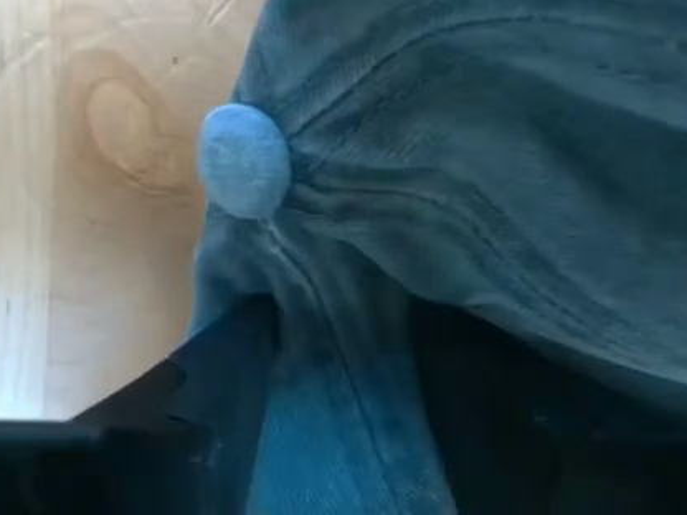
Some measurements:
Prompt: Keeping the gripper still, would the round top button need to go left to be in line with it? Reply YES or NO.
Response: NO.

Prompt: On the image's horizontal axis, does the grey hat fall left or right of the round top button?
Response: Right.

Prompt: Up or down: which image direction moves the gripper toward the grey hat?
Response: Up.

